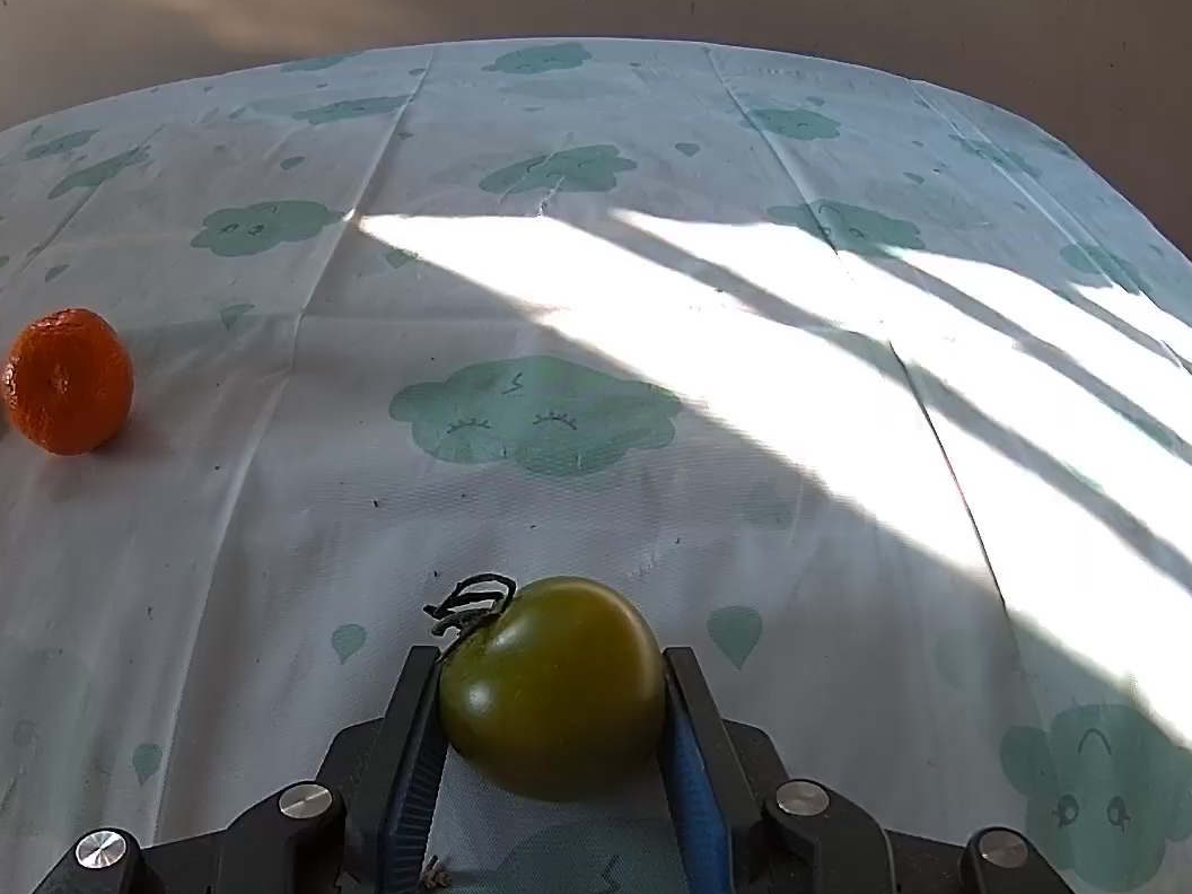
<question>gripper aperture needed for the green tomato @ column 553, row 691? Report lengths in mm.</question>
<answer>It measures about 34 mm.</answer>
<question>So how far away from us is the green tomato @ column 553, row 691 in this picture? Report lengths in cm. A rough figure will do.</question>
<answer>Looks like 10 cm.</answer>
